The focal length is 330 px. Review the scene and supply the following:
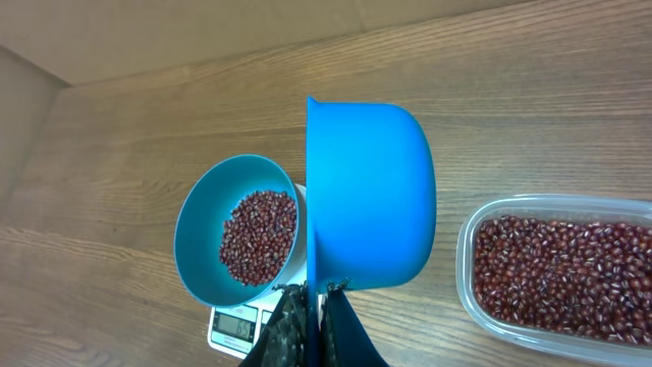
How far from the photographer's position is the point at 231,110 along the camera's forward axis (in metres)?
0.570

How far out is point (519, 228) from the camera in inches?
11.56

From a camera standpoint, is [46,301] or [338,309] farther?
[46,301]

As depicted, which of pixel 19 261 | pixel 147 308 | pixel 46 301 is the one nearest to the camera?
pixel 147 308

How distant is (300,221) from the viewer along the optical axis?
0.326 m

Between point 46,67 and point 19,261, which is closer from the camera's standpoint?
point 19,261

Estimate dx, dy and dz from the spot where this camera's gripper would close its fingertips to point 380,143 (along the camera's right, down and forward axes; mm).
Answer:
(17, -46, 1)

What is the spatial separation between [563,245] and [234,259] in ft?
1.120

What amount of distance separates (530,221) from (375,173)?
10.41 inches

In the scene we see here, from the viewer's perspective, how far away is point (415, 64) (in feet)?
1.465

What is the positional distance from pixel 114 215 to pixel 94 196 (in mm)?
92

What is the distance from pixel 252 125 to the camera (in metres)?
0.537

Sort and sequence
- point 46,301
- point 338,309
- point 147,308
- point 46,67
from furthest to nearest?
point 46,67 > point 46,301 > point 147,308 > point 338,309

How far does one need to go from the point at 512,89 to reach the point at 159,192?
1.835 ft

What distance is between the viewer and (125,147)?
0.667 meters

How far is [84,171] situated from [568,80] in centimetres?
85.9

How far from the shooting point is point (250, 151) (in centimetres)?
52.0

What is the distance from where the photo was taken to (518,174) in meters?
0.350

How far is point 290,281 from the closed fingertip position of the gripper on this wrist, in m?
0.281

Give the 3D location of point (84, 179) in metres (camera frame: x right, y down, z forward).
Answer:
(-0.505, -0.004, 0.691)

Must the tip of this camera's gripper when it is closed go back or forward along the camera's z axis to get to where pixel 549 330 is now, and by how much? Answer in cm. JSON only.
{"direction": "forward", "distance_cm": 16.8}

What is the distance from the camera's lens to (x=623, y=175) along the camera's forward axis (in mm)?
311

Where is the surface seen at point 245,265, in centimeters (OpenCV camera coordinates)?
(-9.4, 10.1, 39.8)

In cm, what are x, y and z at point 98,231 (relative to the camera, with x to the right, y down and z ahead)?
(-42.0, 9.3, 61.3)

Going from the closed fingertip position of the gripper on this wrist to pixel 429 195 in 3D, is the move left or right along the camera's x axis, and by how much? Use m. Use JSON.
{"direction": "right", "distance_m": 0.031}

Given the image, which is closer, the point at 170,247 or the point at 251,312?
the point at 251,312

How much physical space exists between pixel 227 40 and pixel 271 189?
323 mm
